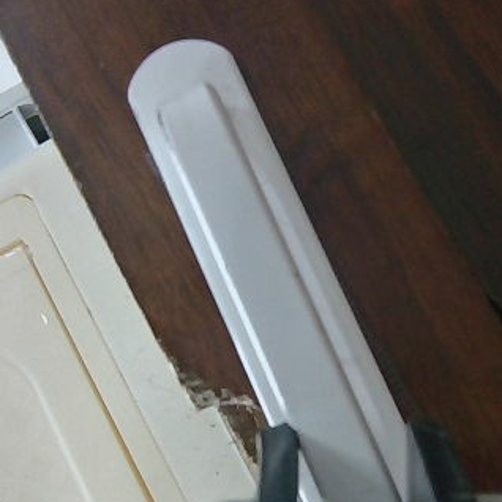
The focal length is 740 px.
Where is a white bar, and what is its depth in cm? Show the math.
Location: (307, 355)
Opposite edges: (246, 371), (355, 324)
Size in the image = sqrt((355 - 246)^2 + (371 - 324)^2) = 119 px
Real size: about 2.5 cm
Distance from the camera = focal length * real size / size in the image = 740 * 2.5 / 119 = 15.5 cm
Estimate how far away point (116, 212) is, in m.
0.19
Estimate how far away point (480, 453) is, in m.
0.18
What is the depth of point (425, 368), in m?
0.18
